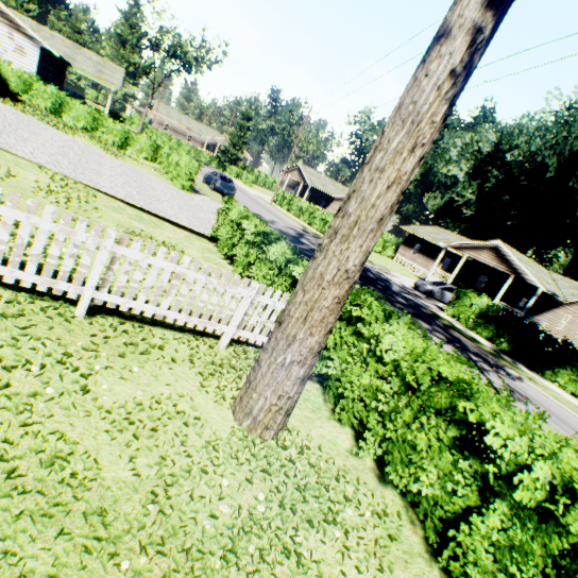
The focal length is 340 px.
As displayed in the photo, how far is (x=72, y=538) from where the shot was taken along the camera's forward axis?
2661 mm

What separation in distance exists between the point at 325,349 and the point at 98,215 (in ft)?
25.5

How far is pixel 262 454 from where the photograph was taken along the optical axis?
4565 millimetres

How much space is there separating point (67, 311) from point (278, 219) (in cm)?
2818

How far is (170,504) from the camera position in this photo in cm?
329

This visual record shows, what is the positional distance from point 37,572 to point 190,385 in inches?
112

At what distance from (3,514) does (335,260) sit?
12.5ft

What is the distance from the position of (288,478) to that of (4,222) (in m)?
4.91

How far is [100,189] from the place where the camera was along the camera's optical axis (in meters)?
11.8

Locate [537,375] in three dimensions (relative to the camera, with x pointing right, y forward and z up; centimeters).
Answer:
(1276, 1743, -447)

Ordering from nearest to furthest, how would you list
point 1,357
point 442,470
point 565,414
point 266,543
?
point 266,543 < point 1,357 < point 442,470 < point 565,414

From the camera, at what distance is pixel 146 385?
15.4 feet

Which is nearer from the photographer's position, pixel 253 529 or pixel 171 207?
pixel 253 529

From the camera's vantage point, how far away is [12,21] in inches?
954

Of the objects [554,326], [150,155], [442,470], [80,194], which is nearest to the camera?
[442,470]

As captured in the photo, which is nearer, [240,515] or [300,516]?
[240,515]

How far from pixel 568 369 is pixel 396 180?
19198mm

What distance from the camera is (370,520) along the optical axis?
14.2 ft

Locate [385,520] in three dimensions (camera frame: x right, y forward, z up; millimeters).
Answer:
(1257, 4376, -3031)

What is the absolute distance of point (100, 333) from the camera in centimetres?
520

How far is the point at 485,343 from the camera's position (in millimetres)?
19274

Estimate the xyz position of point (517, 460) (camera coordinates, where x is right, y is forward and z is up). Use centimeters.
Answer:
(250, 368, -188)

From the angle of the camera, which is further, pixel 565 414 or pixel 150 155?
pixel 150 155
